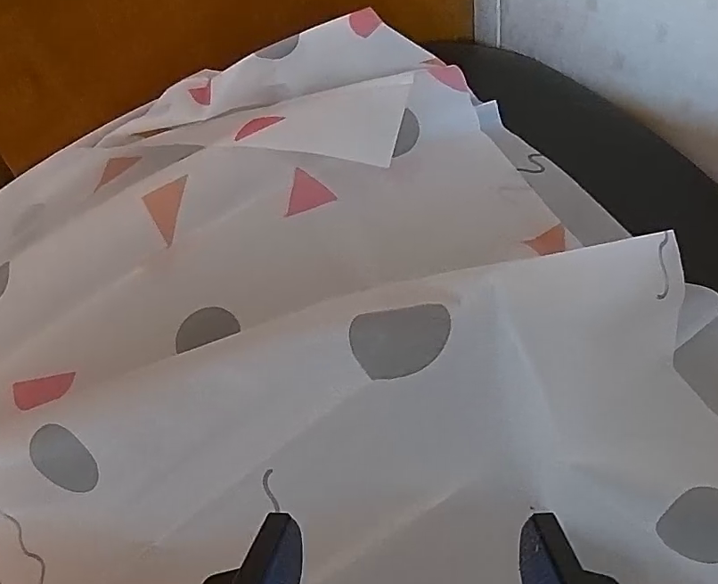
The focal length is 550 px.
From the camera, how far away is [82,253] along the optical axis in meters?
0.249

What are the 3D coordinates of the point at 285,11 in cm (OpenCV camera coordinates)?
(-5.4, -19.8, 34.8)

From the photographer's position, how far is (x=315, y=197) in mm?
263

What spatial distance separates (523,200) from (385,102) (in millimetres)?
84

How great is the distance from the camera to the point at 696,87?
27.0 cm

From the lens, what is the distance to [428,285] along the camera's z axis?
166mm

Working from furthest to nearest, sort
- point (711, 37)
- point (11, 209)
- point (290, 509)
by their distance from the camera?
point (11, 209)
point (711, 37)
point (290, 509)

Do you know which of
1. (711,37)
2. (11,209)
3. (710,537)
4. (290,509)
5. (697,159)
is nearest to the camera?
(710,537)

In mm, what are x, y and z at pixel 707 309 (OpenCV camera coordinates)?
(150, 3, 204)

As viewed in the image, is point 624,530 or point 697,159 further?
point 697,159

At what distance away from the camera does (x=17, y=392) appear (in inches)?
8.97

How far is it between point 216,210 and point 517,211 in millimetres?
145

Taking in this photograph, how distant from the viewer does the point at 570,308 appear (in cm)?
15.7

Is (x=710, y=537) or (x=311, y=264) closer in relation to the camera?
(x=710, y=537)

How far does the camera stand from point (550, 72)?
1.167 ft

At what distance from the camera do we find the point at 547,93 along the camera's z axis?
33.0cm

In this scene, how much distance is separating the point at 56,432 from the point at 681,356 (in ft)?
0.809

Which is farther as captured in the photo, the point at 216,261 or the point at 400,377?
the point at 216,261

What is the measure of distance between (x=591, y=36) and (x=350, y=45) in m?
0.182

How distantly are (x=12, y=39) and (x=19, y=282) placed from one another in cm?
16.1

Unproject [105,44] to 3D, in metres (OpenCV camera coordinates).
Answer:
(-0.164, -0.165, 0.302)

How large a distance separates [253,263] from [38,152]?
8.07 inches

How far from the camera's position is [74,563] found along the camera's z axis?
0.177 metres
